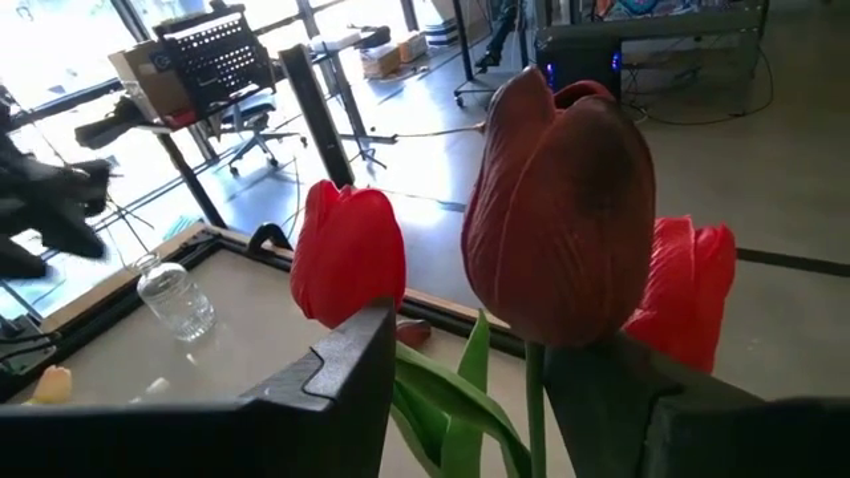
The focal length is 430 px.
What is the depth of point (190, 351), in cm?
59.2
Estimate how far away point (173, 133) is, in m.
2.307
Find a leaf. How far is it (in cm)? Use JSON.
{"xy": [461, 444], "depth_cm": 13.7}
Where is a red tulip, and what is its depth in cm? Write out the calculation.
Pixel: (555, 238)
Edge pixels: (473, 192), (651, 231)
Apparent size = sqrt((651 - 473)^2 + (231 - 192)^2) = 182 px
Physical size ≈ 3.1 cm
Distance from the camera = focal length * physical size / apparent size = 430 * 3.1 / 182 = 7.3 cm
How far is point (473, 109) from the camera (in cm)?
347.6
